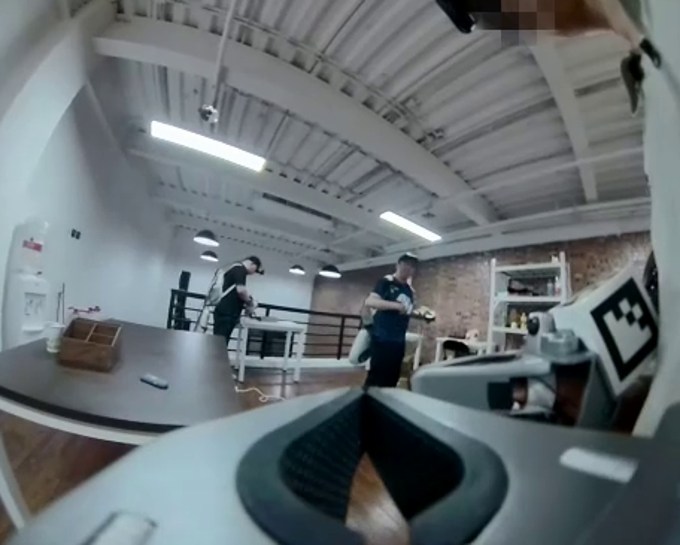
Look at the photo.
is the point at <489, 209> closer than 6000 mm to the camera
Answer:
Yes.
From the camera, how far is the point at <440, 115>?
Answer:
182.1 cm.
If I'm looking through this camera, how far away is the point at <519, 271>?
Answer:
255.7 cm.
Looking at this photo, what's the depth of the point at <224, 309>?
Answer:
225.6 cm.
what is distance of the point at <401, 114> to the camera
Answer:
190.6 cm.
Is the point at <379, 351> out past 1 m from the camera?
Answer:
Yes.
